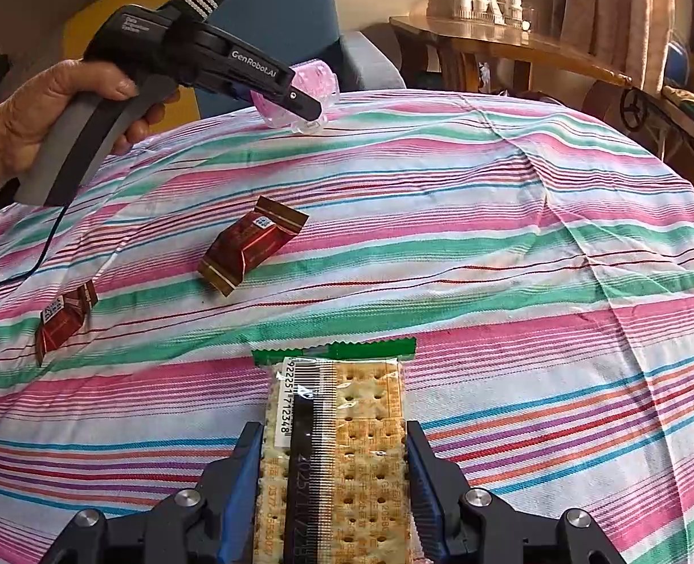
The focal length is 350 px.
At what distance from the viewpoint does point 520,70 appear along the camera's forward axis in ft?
3.173

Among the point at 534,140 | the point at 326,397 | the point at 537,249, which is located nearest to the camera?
the point at 326,397

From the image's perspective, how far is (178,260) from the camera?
0.198 m

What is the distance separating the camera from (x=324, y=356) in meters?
0.125

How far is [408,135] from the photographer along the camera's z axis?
0.271m

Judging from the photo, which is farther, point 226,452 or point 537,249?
point 537,249

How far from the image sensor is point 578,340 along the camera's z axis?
13.7 cm

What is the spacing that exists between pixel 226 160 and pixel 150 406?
0.209 m

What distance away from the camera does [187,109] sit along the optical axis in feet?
2.563

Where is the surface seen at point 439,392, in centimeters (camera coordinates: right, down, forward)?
(3.6, 4.2, 12.8)

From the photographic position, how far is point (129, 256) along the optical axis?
20.9cm

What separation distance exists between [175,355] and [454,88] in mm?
752

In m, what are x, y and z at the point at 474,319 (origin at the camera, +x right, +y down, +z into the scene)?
(0.057, 0.015, 0.149)

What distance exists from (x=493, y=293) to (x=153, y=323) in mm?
173

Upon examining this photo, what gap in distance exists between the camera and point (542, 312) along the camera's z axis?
0.149 metres

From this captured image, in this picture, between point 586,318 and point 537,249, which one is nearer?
point 586,318

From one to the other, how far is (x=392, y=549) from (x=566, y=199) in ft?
0.768

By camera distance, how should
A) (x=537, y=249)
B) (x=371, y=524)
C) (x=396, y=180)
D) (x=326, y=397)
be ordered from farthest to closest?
1. (x=396, y=180)
2. (x=537, y=249)
3. (x=326, y=397)
4. (x=371, y=524)

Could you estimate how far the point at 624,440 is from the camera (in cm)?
10.2

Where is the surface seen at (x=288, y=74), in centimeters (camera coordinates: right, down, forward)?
(-3.5, -13.5, 19.4)

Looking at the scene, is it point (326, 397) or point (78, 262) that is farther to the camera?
point (78, 262)

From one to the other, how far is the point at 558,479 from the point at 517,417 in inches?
1.22

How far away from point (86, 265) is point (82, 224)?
0.069m
